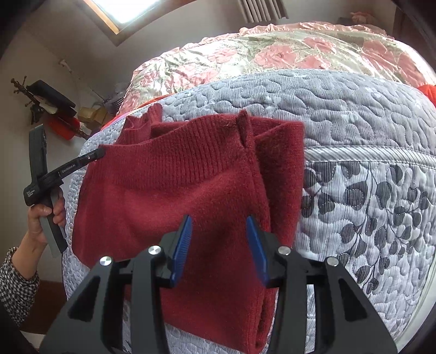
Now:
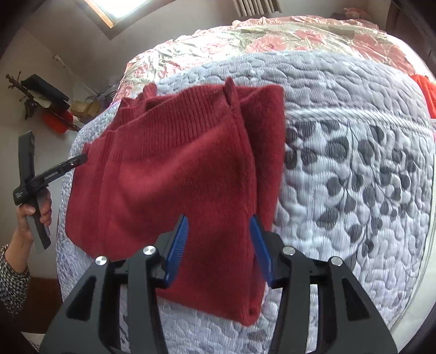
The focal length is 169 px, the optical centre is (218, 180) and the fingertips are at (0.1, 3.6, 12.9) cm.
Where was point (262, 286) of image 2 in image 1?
[269, 324]
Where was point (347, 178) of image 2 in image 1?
[361, 224]
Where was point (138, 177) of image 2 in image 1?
[144, 209]
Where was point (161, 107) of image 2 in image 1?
[167, 137]
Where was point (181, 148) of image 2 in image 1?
[191, 189]
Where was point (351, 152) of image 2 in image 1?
[369, 197]
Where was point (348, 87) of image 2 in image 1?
[371, 121]
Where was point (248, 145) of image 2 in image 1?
[263, 194]
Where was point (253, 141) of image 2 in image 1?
[269, 188]
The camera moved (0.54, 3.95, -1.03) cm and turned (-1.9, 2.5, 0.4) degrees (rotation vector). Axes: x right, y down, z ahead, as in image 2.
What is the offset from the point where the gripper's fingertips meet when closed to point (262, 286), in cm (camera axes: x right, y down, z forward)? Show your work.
Same point in image 1: (269, 324)
Lens distortion: too large to triangulate
Depth ≈ 13.5 cm
Right of the camera ≈ 4.2 cm
Down from the camera ≈ 10.3 cm
From the fingertips = (right, down, depth) − fingertips = (4.2, 10.3, 13.5) − (0.1, 3.6, 12.9) = (4.1, 6.7, 0.6) cm
Is that point where the fingertips would close? no
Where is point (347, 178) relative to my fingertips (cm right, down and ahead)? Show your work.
Same point in image 1: (361, 224)
Lens distortion: too large to triangulate
Depth ≈ 13.1 cm
Right of the camera ≈ 12.8 cm
Down from the camera ≈ -0.2 cm
From the fingertips = (right, down, depth) − fingertips = (12.8, -0.2, 13.1) − (0.1, 3.6, 12.9) = (12.7, -3.8, 0.2) cm
Is that point where the fingertips would close? no
